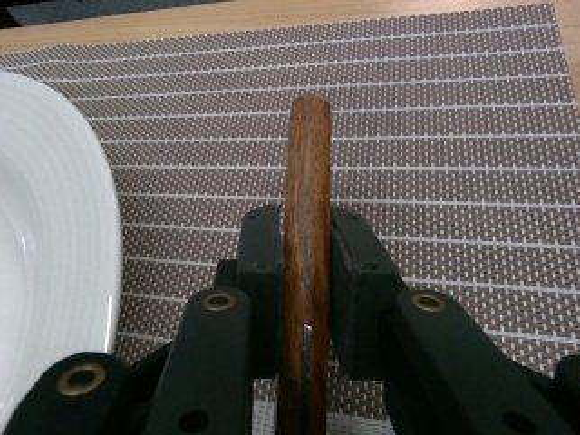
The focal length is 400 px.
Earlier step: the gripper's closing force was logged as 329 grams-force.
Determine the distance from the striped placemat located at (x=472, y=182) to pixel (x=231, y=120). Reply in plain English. Around 8.7 cm, point to point.
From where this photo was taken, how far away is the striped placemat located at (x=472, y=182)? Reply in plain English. The camera is 12.2 cm from the striped placemat located at (x=472, y=182).
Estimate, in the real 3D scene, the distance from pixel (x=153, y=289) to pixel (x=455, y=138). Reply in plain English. I get 10.8 cm.
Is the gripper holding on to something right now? Yes, a brown wooden object.
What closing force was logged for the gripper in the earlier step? The logged closing force was 329 grams-force.
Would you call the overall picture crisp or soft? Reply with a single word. Soft
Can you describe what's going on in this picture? A dark gripper is holding a brown wooden object between its two jaws, above a brownish woven mat with pale lines. Part of a white plate or shallow dish is visible on the left. A light wood surface shows along the top and right edges.
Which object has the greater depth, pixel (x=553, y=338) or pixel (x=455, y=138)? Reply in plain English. Pixel (x=455, y=138) sits farther back.
